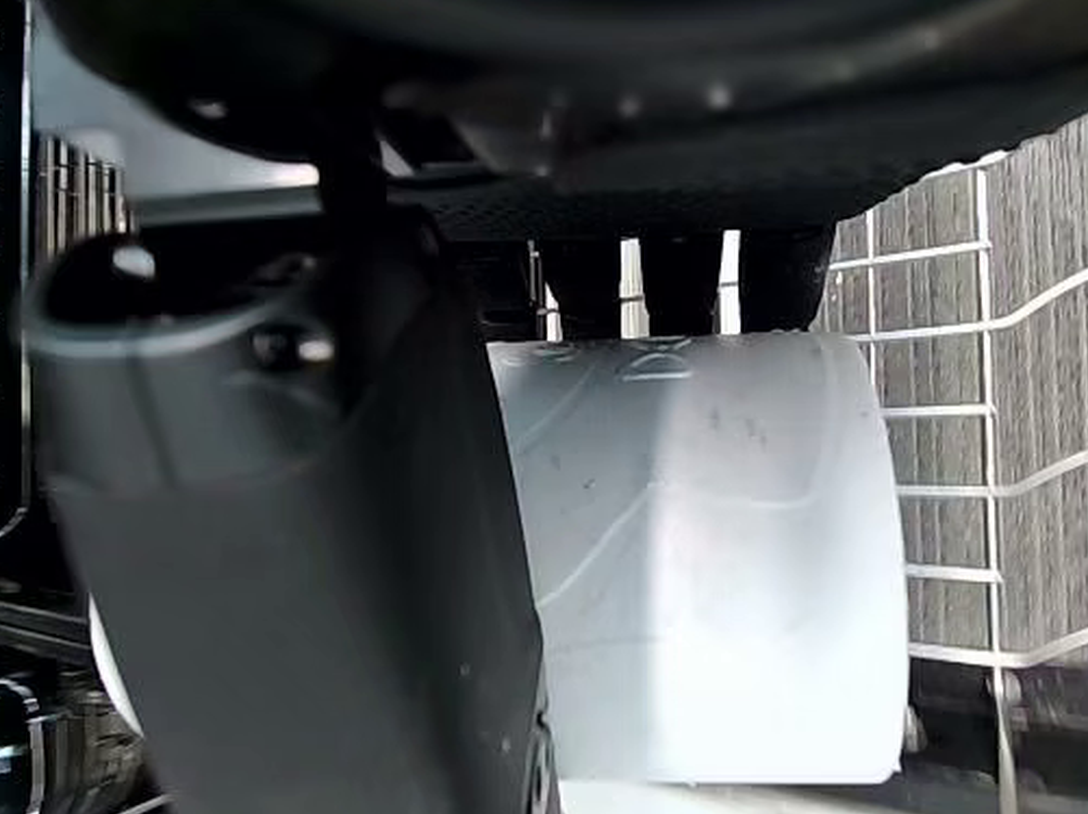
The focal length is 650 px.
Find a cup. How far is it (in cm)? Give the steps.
Location: (711, 550)
Edge pixels: (693, 336), (712, 783)
Span in the image = sqrt((712 - 693)^2 + (783 - 336)^2) = 447 px
True span ≈ 6.5 cm
Distance from the camera = focal length * true span / span in the image = 650 * 6.5 / 447 = 9.5 cm
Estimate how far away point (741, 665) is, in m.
0.08
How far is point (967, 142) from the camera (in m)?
0.05
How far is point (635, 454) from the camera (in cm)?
9.3
